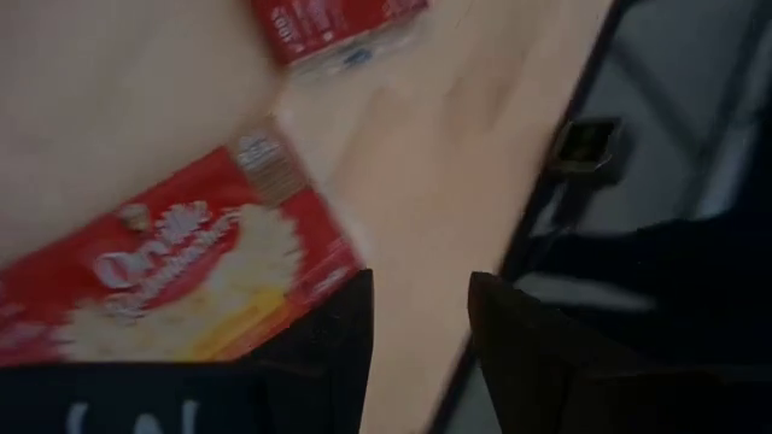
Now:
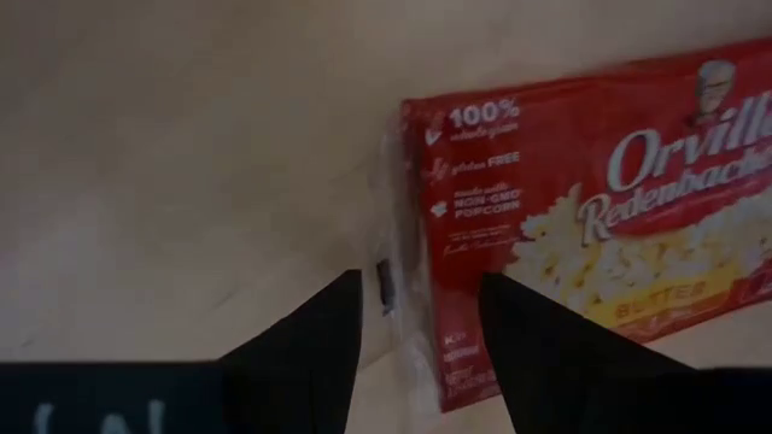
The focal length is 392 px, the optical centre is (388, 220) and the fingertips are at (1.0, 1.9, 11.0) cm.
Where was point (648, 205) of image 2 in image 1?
[162, 283]
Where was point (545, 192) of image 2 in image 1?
[60, 312]
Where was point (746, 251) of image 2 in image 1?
[267, 277]
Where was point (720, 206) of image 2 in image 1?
[215, 264]
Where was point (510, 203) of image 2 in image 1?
[34, 329]
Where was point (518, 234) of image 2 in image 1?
[55, 342]
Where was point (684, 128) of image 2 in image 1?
[136, 241]
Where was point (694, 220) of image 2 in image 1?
[205, 277]
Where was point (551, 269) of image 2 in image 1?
[108, 349]
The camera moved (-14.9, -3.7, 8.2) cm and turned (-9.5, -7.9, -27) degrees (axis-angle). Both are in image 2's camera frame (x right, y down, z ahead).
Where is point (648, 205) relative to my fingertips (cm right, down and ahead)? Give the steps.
Match in image 1: (162, 283)
Lens distortion: small
Corrected for the turn = (162, 283) rotated by (9.5, 7.9, 27) degrees = (237, 127)
Disparity in x = 237 − 648 = -411 px
Pixels from centre = 237 − 388 = -151 px
Depth = (focal length × move right − pixels from centre × move ahead) / disparity = (392 × (-14.9) − (-151) × 8.2) / (-411) = (-5840.8 − (-1238.2)) / (-411) = -4602.6 / (-411) = 11.2 cm
Right of the camera = (x − centre x) × depth / focal length = (648 − 388) × 11.2 / 392 = 7.4 cm
Down from the camera = (y − centre y) × depth / focal length = (205 − 220) × 11.2 / 392 = -0.4 cm
From the fingertips = (right, down, depth) − fingertips = (7.4, -0.4, 11.2) − (1.0, 1.9, 11.0) = (6.4, -2.3, 0.2) cm
Between the fingers? no
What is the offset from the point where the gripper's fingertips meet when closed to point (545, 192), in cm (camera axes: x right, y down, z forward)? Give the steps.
Match in image 1: (60, 312)
Lens distortion: small
Corrected for the turn = (60, 312) rotated by (9.5, 7.9, 27) degrees = (149, 111)
Disparity in x = 149 − 545 = -396 px
Pixels from centre = 149 − 388 = -239 px
Depth = (focal length × move right − pixels from centre × move ahead) / disparity = (392 × (-14.9) − (-239) × 8.2) / (-396) = (-5840.8 − (-1959.8)) / (-396) = -3881 / (-396) = 9.8 cm
Right of the camera = (x − centre x) × depth / focal length = (545 − 388) × 9.8 / 392 = 3.9 cm
Down from the camera = (y − centre y) × depth / focal length = (192 − 220) × 9.8 / 392 = -0.7 cm
From the fingertips = (right, down, depth) − fingertips = (3.9, -0.7, 9.8) − (1.0, 1.9, 11.0) = (2.9, -2.6, -1.2) cm
Between the fingers? no
